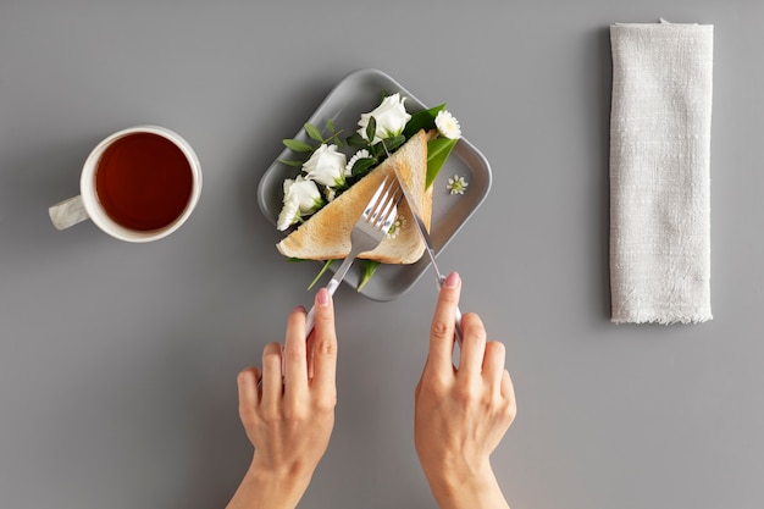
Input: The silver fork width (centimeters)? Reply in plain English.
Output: 2.5 cm or so.
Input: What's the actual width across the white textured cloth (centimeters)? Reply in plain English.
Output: I'd estimate 8.4 cm.
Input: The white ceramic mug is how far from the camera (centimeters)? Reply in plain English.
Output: Its depth is about 83.7 cm.
